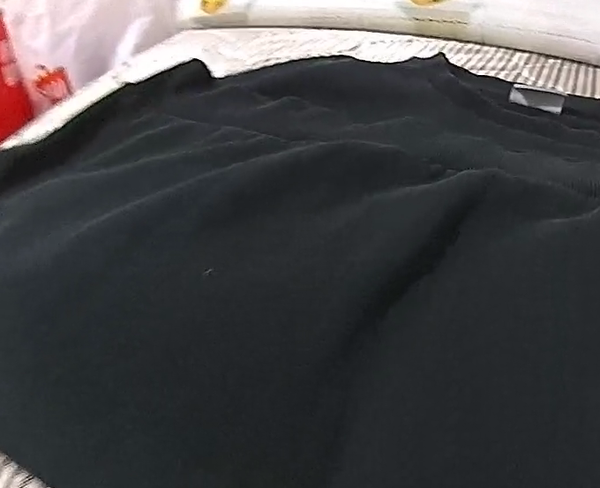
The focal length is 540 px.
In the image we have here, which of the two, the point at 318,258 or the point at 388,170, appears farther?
the point at 388,170

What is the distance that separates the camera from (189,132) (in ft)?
0.968

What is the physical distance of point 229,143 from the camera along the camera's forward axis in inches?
10.75

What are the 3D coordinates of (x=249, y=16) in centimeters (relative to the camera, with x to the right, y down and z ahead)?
(-6.8, -26.1, 58.6)

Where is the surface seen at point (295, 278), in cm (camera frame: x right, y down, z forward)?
(-0.2, 1.2, 18.5)

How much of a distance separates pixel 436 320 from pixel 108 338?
10.9 centimetres

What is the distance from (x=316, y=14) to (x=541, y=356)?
498mm

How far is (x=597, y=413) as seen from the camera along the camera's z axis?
0.128 meters

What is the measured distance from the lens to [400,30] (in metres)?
0.520

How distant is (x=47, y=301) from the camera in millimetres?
196

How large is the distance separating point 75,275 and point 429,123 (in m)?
0.207

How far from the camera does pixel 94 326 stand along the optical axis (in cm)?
18.1

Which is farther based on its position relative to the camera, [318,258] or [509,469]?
[318,258]

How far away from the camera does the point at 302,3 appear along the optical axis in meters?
0.558

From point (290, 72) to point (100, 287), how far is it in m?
0.225

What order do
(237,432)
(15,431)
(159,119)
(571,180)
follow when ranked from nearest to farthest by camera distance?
(237,432)
(15,431)
(571,180)
(159,119)

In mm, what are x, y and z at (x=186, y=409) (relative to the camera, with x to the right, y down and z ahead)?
(-34, 46, 151)

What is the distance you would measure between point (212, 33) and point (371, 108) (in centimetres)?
34.7

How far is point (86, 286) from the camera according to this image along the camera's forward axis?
19.7 centimetres

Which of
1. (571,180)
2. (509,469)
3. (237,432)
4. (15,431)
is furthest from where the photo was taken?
(571,180)

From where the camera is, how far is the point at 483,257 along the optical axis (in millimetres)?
187

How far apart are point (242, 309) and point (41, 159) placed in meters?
0.204

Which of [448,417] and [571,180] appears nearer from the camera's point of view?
[448,417]
